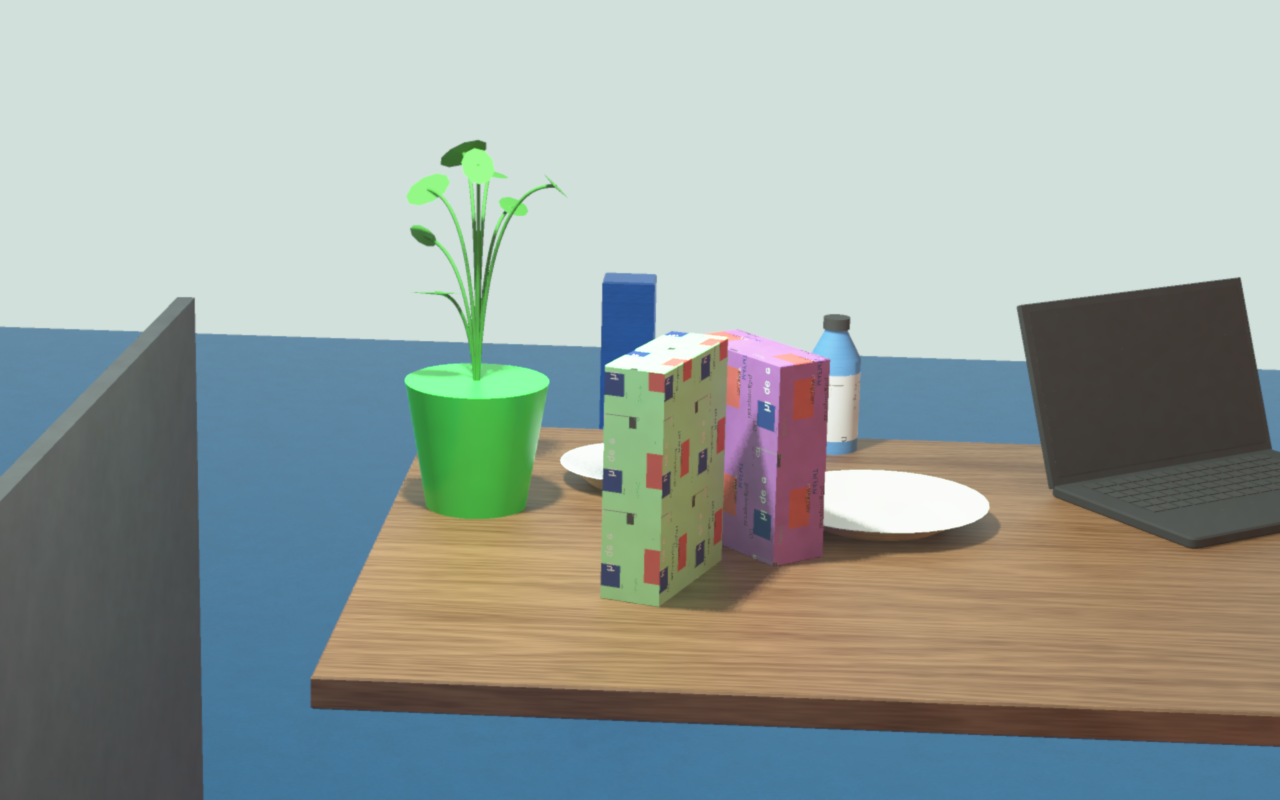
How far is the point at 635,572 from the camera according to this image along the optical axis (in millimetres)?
2573

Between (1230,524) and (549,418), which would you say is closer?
(1230,524)

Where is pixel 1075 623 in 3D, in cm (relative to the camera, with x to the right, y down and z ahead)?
(40.0, 20.5, 255.6)

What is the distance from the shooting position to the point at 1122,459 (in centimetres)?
300.5

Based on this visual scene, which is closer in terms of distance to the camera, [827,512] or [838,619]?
[838,619]

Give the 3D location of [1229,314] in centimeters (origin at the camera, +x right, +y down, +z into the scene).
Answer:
(65.9, -9.6, 311.4)

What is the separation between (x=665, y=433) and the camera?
253.5 centimetres

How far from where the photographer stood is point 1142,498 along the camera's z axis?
291.2 centimetres

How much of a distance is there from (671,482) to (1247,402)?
2.795 feet

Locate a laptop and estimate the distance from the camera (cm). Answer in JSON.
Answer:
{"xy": [1155, 410], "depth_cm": 303.9}

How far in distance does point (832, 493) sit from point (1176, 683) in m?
0.59

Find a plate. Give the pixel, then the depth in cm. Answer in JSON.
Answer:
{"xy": [896, 505], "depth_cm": 289.7}

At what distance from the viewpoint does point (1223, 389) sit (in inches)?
121.81

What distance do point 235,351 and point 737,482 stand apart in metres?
4.89

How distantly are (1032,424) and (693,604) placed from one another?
444.1 cm

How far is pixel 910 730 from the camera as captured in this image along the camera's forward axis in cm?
235.9

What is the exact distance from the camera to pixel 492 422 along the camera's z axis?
2.79 metres

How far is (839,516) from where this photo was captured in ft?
9.36

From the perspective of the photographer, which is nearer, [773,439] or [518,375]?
[773,439]
